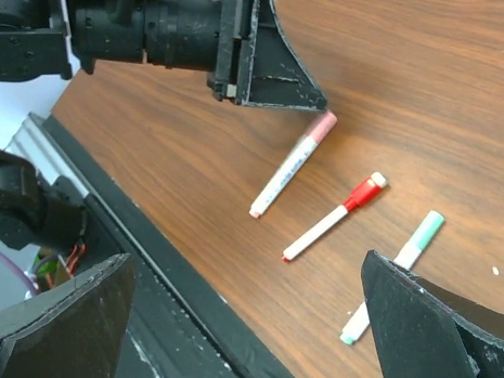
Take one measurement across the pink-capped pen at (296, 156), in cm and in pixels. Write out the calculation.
Actual span ≈ 12.5 cm
Edges: (251, 215), (331, 113)
Span in pixels = √((331 − 251)² + (215 − 113)²) = 130 px
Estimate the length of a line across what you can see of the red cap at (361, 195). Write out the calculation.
Actual span ≈ 4.0 cm
Edges: (346, 208), (383, 177)
Span in pixels = √((383 − 346)² + (208 − 177)²) = 48 px
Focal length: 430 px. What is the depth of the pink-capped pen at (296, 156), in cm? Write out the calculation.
Depth = focal length × actual span ÷ span in pixels = 430 × 12.5 ÷ 130 = 41.3 cm
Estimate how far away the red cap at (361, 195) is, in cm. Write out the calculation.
Depth = focal length × actual span ÷ span in pixels = 430 × 4.0 ÷ 48 = 35.8 cm
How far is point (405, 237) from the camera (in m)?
0.34
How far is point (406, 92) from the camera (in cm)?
38.0
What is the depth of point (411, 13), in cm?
40.4
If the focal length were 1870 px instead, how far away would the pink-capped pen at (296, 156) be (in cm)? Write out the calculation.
Depth = focal length × actual span ÷ span in pixels = 1870 × 12.5 ÷ 130 = 179.8 cm
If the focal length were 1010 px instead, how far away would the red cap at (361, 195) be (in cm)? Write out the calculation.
Depth = focal length × actual span ÷ span in pixels = 1010 × 4.0 ÷ 48 = 84.2 cm
